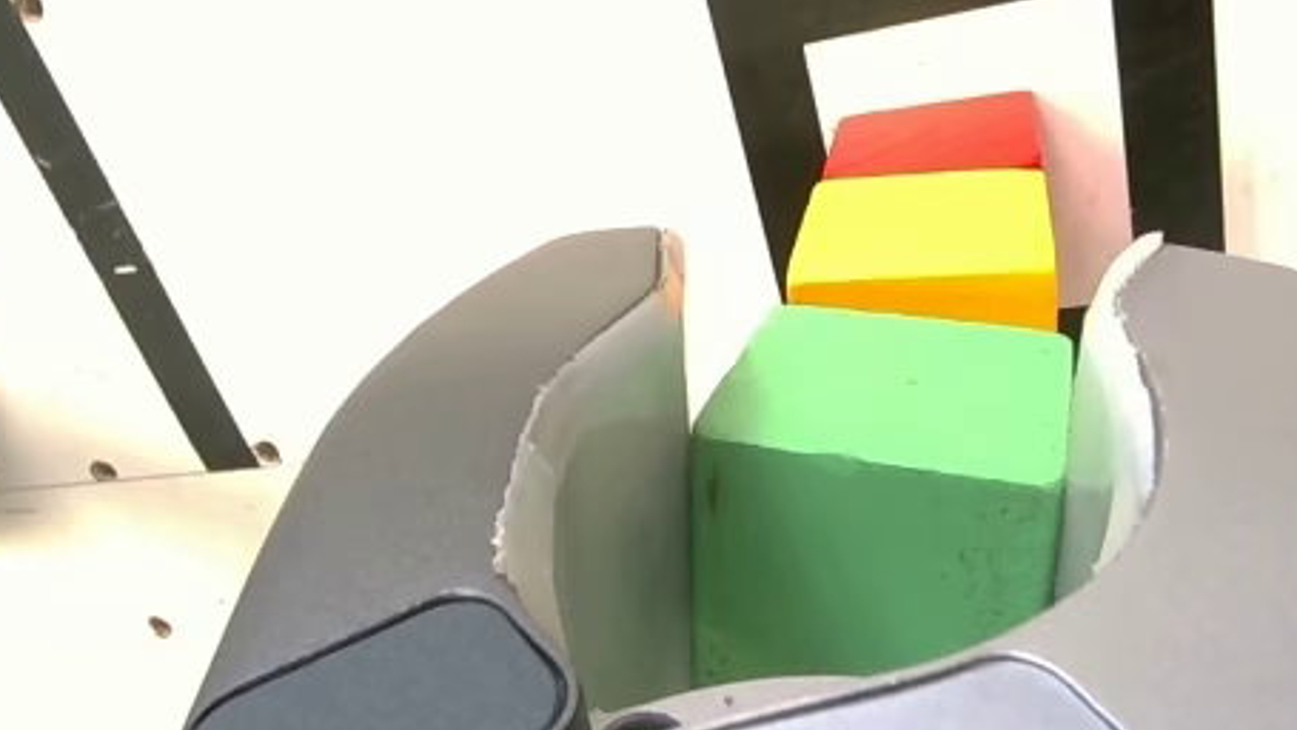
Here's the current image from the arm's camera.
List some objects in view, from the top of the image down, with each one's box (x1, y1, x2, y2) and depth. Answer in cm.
1. red block: [824, 91, 1043, 180]; 21.5 cm
2. yellow block: [787, 168, 1058, 331]; 17.3 cm

